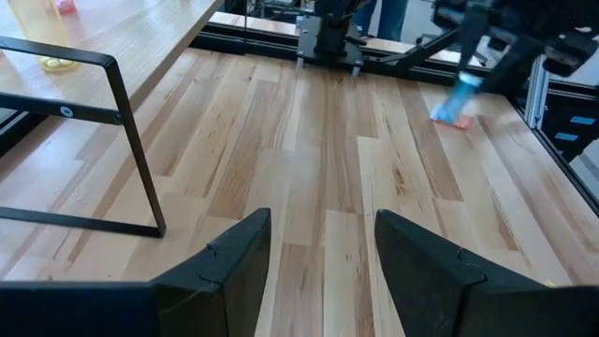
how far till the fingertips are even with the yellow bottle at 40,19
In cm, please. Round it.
11 centimeters

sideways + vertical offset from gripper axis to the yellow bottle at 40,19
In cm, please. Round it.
left by 18 centimeters, up by 8 centimeters

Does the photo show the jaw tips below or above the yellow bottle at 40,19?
below

